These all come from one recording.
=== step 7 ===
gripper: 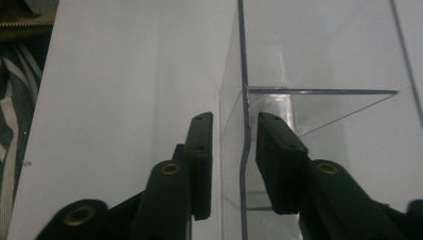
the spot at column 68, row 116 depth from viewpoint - 173 mm
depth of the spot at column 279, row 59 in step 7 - 196 mm
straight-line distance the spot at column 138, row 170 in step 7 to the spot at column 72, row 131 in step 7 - 58 mm
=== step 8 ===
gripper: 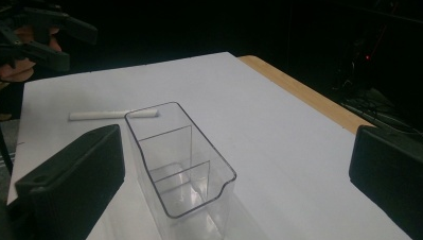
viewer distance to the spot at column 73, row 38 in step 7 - 189 mm
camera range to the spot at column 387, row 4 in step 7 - 220 mm
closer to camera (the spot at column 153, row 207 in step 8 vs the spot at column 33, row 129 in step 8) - The spot at column 153, row 207 in step 8
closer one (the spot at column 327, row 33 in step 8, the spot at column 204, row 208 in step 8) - The spot at column 204, row 208 in step 8
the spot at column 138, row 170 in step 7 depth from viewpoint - 166 mm
